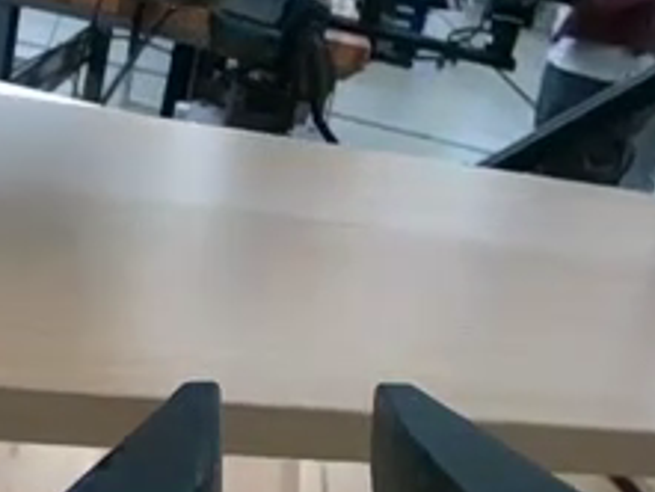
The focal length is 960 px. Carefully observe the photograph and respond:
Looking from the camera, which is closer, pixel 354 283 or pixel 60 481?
pixel 354 283

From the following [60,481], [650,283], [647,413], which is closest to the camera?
[647,413]

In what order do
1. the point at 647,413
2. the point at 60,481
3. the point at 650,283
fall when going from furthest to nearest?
the point at 60,481 → the point at 650,283 → the point at 647,413

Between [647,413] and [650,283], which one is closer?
[647,413]

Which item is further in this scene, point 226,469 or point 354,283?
point 226,469

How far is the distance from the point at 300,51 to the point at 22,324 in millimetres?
585

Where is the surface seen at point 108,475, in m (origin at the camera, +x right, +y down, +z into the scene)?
(-0.018, 0.019, 0.078)

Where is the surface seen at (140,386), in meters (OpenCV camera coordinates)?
(-0.032, 0.024, 0.160)

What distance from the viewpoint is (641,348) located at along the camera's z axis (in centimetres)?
24.6

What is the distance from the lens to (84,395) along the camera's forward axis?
15.3 centimetres

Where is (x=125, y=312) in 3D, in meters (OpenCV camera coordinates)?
(-0.040, 0.013, 0.187)

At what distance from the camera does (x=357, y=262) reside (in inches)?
9.83

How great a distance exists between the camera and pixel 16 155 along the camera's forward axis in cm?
26.4

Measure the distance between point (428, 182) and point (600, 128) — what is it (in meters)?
0.444

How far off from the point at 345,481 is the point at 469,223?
0.570 ft

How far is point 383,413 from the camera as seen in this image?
10.1 cm

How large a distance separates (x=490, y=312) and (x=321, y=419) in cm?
8.3

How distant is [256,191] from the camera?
0.287 meters

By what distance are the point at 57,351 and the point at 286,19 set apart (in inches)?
22.84

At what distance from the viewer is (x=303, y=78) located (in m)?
0.741

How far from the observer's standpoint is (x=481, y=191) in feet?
1.181

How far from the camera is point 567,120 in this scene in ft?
2.451

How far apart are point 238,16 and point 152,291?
55.4cm
